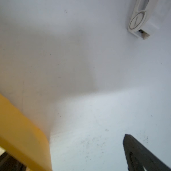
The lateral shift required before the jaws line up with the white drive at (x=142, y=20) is 8.5 cm to the right.
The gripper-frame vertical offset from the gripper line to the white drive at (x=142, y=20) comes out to 10.2 cm up.
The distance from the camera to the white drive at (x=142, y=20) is 12.2 cm.
